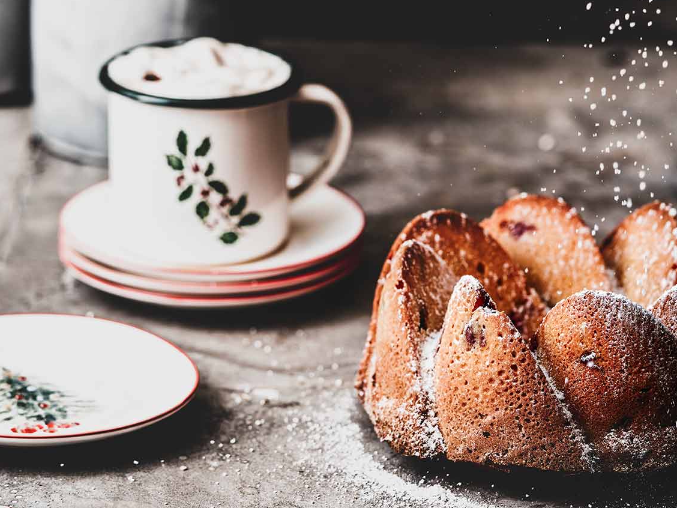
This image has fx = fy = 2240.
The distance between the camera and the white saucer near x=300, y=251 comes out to 100.8cm.
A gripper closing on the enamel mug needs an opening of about 10.4cm.
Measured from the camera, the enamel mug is 97.1cm away.
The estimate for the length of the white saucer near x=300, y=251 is 13.4cm.
